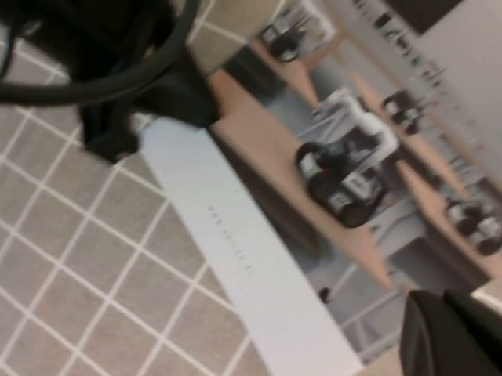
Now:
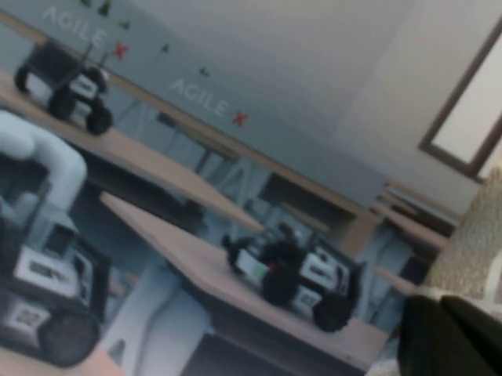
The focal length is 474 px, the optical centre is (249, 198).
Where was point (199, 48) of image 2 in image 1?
[474, 108]
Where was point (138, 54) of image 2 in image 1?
[442, 106]
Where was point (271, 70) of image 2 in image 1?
out of view
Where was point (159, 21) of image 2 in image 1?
[456, 93]
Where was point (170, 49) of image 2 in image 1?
[459, 109]
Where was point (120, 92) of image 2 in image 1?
[429, 121]
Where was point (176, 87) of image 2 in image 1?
[458, 123]
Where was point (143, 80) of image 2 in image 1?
[442, 117]
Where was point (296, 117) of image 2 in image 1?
out of view
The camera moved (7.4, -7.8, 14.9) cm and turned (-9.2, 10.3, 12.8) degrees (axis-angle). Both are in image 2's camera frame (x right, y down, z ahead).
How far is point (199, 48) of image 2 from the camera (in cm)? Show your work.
Match in image 1: (474, 108)
Lens distortion: small
Without the rotation = (474, 108) rotated by (9.2, -10.3, -12.8) degrees = (353, -4)
Shift in x = 353 - 199 = 154 px
Pixels from centre = 353 - 249 = 104 px
Depth = (focal length * move right - pixels from centre * move ahead) / shift = (474 * 7.4 - 104 * 14.9) / 154 = (3507.6 - 1549.6) / 154 = 1958 / 154 = 12.7 cm
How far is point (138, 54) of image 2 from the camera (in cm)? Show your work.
Match in image 1: (442, 106)
Lens distortion: small
Without the rotation = (442, 106) rotated by (9.2, -10.3, -12.8) degrees = (323, -1)
Shift in x = 323 - 138 = 185 px
Pixels from centre = 323 - 249 = 74 px
Depth = (focal length * move right - pixels from centre * move ahead) / shift = (474 * 7.4 - 74 * 14.9) / 185 = (3507.6 - 1102.6) / 185 = 2405 / 185 = 13.0 cm
